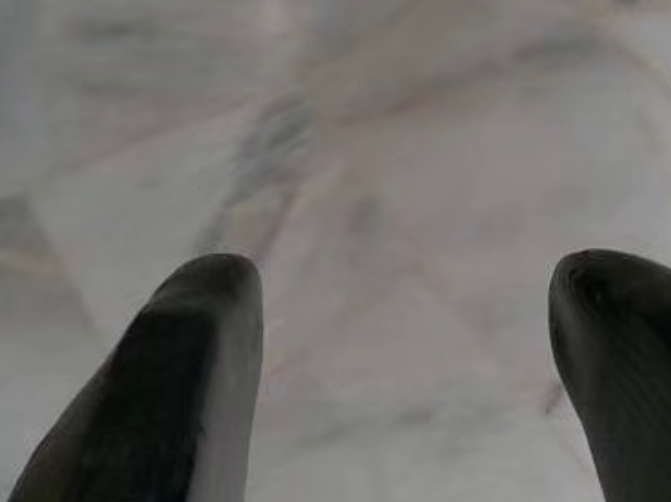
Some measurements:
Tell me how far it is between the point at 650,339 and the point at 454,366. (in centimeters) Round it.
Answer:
65 centimeters.
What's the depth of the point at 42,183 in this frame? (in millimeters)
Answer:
844 millimeters.
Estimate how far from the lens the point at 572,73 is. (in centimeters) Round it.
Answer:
82 centimeters.
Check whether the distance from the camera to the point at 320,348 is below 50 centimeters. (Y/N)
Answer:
N.
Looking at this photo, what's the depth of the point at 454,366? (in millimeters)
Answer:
709 millimeters.
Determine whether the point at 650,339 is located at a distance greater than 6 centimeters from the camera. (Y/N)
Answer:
Y.
